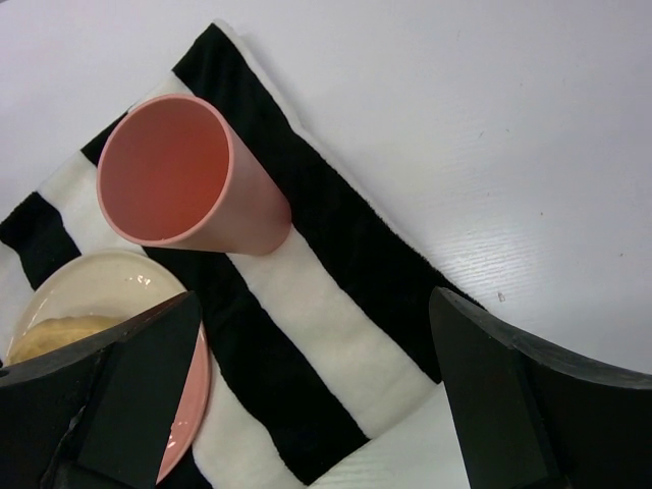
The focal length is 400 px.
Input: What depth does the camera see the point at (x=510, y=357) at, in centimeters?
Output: Approximately 8.1 cm.
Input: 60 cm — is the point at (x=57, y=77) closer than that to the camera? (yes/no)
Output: Yes.
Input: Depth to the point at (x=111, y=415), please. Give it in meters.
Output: Approximately 0.093 m.
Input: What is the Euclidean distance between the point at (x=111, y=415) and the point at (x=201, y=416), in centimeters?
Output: Approximately 24.2 cm.
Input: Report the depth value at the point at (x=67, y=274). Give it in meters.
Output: Approximately 0.370 m.
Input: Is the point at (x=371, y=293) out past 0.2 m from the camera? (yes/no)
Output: Yes.
